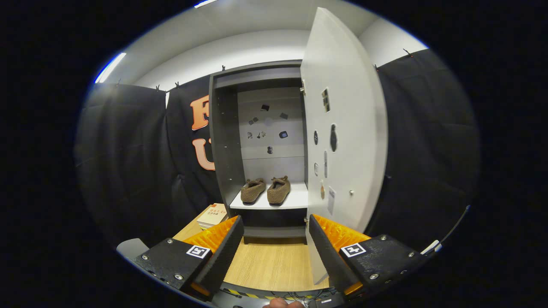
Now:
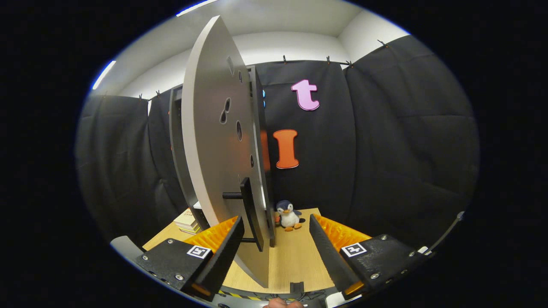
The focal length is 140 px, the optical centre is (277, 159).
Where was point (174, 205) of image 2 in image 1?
[192, 203]
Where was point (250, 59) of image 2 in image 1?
[280, 55]
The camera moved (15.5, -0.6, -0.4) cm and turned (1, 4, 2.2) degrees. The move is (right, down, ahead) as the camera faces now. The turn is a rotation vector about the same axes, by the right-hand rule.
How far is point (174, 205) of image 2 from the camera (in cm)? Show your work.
Match in image 1: (192, 203)
Lens distortion: too large to triangulate
Estimated depth ≈ 99.7 cm
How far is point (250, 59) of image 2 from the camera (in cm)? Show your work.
Match in image 1: (280, 55)
Lens distortion: too large to triangulate
Estimated depth ≈ 86.6 cm
